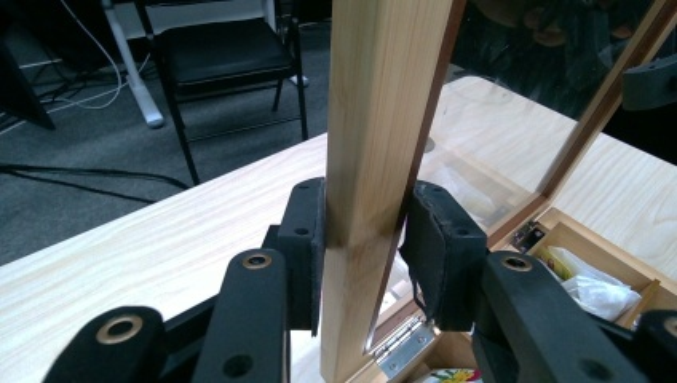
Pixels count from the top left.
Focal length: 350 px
- point column 506, row 268/point column 109, row 296 closer to camera: point column 506, row 268
- more remote of point column 417, row 138 and point column 516, row 246: point column 516, row 246
- 3D distance between point column 109, row 296 and point column 417, row 138 (metres): 0.310
- point column 286, row 139-point column 29, row 358 closer to camera: point column 29, row 358
- point column 676, row 240 camera range (metres): 0.362
- point column 506, row 268 to point column 676, row 240 straight line (metres): 0.439
- line length point column 286, row 139 to point column 29, row 358 (metres): 1.309
